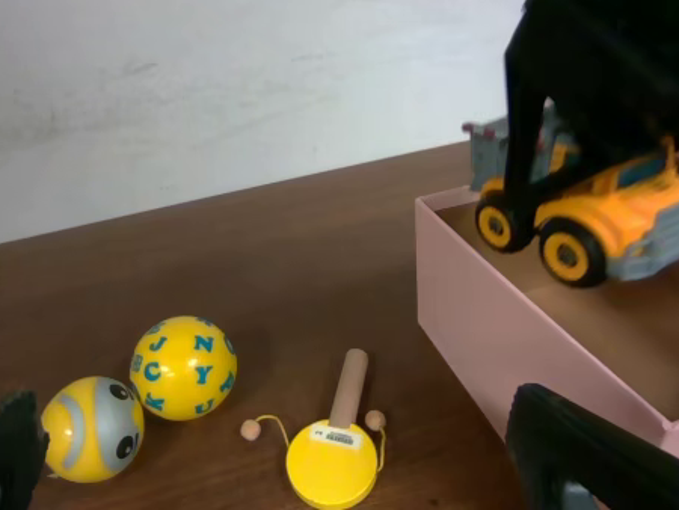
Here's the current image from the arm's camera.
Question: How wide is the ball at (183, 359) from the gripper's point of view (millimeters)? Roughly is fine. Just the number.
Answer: 62

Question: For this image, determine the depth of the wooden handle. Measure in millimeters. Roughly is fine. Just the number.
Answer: 312

